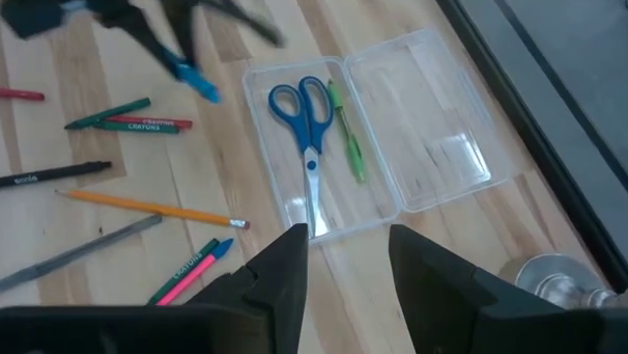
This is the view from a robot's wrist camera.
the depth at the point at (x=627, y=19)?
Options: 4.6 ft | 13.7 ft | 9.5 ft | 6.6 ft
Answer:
6.6 ft
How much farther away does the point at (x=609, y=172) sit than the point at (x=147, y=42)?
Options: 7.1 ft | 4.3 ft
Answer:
4.3 ft
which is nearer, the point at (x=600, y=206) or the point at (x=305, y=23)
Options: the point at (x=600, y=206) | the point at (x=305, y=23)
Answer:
the point at (x=305, y=23)
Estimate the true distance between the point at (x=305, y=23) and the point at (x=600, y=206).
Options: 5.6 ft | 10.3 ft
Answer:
5.6 ft
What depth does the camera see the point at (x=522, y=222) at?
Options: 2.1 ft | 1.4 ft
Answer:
1.4 ft
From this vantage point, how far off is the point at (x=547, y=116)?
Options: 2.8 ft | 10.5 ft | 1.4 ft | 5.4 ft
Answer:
5.4 ft
